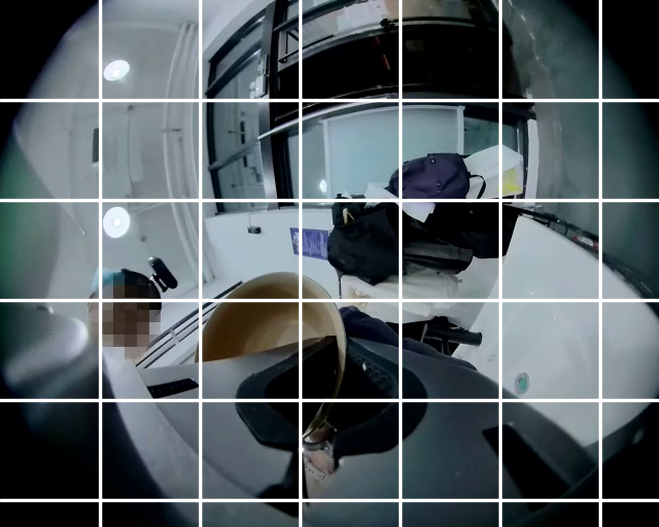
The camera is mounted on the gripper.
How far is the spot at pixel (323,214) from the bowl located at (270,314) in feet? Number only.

4.0

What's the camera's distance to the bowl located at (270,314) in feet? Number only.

0.5

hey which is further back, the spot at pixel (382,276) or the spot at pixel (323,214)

spot at pixel (323,214)

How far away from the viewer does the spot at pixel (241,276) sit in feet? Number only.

8.0

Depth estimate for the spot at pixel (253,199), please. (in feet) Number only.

7.1

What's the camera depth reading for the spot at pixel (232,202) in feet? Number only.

8.1

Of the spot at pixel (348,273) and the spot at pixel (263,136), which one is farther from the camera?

spot at pixel (263,136)

